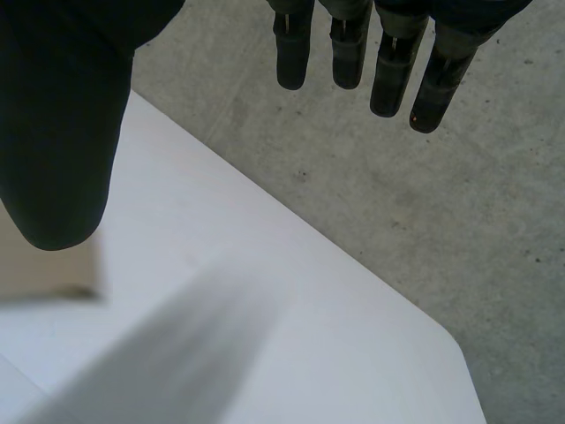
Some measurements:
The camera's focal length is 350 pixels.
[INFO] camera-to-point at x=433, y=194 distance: 63.7 cm
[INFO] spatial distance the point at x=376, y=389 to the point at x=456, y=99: 47.8 cm
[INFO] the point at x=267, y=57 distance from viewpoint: 65.8 cm
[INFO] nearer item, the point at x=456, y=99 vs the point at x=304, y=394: the point at x=304, y=394
